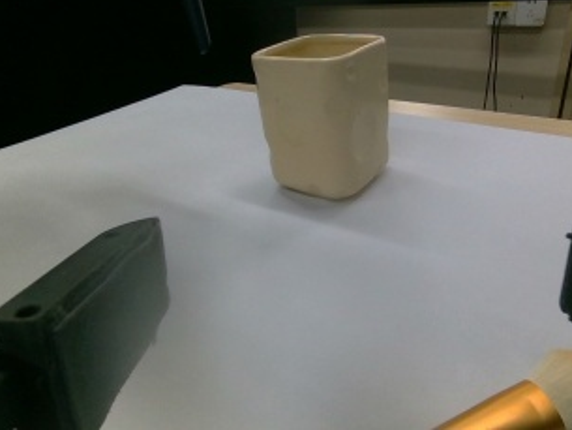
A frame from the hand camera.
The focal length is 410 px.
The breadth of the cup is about 10cm.
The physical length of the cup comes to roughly 14cm.
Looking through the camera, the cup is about 27cm away.
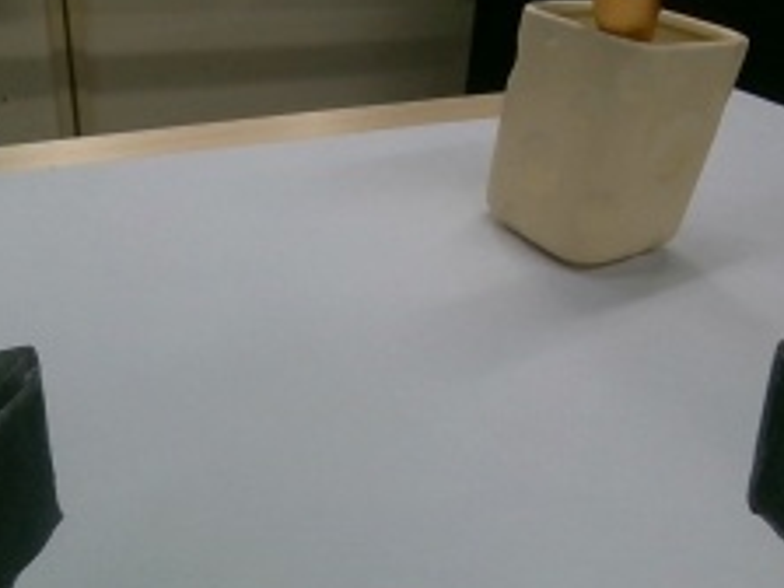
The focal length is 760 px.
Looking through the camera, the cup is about 33cm away.
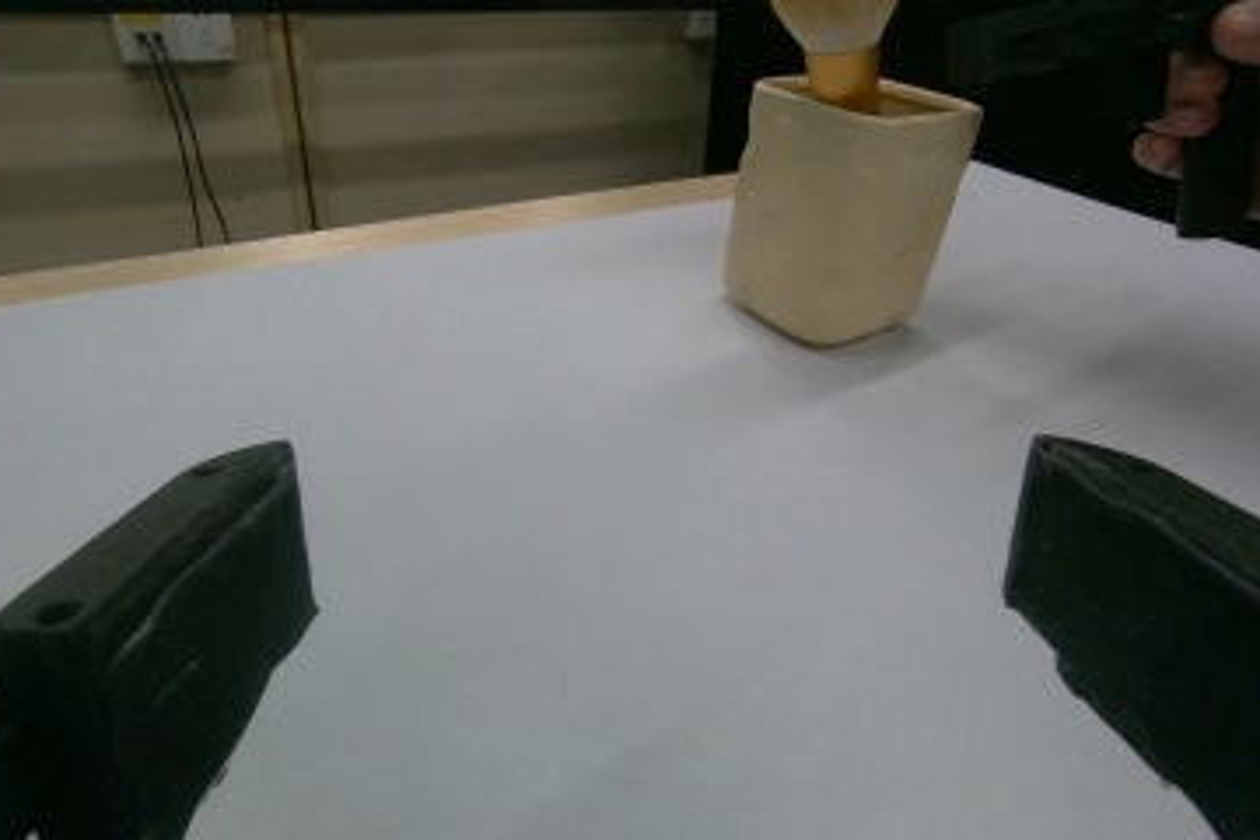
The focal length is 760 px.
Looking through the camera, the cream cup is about 32cm away.
